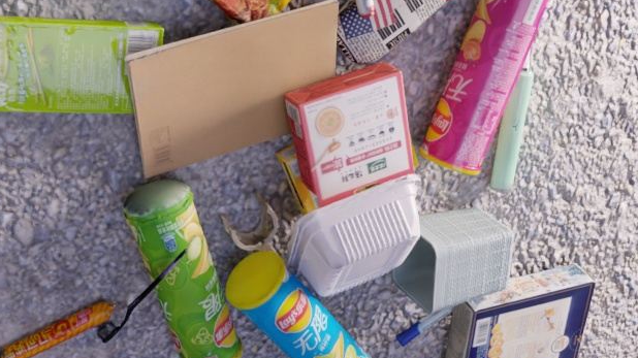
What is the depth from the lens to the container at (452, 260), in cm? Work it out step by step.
Edge pixels: (391, 272), (509, 272)
Actual size across the line of sight ≈ 13.5 cm
Size in the image = 509 − 391 = 118 px
Focal length ≈ 950 px
Distance from the camera = focal length × actual size / size in the image = 950 × 13.5 / 118 = 108.7 cm
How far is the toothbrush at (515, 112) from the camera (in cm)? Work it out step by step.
Edge pixels: (529, 51), (501, 191)
Actual size across the line of sight ≈ 16.0 cm
Size in the image = √((529 − 501)² + (191 − 51)²) = 143 px
Distance from the camera = focal length × actual size / size in the image = 950 × 16.0 / 143 = 106.3 cm
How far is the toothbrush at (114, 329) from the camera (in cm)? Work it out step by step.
Edge pixels: (97, 332), (188, 249)
Actual size across the line of sight ≈ 12.6 cm
Size in the image = √((188 − 97)² + (332 − 249)²) = 123 px
Distance from the camera = focal length × actual size / size in the image = 950 × 12.6 / 123 = 97.3 cm
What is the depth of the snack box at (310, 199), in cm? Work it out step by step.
Edge pixels: (293, 196), (415, 146)
Actual size across the line of sight ≈ 14.1 cm
Size in the image = √((415 − 293)² + (196 − 146)²) = 132 px
Distance from the camera = focal length × actual size / size in the image = 950 × 14.1 / 132 = 101.5 cm
